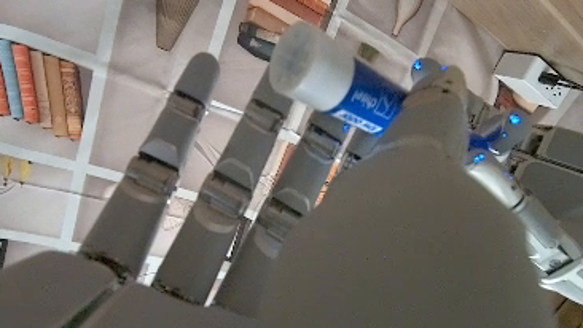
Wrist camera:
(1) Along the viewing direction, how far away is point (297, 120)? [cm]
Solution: Looking through the camera, point (297, 120) is about 65.4 centimeters away.
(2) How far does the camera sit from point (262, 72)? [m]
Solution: The distance between the lens and point (262, 72) is 0.606 meters.
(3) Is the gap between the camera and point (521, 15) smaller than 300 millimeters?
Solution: no
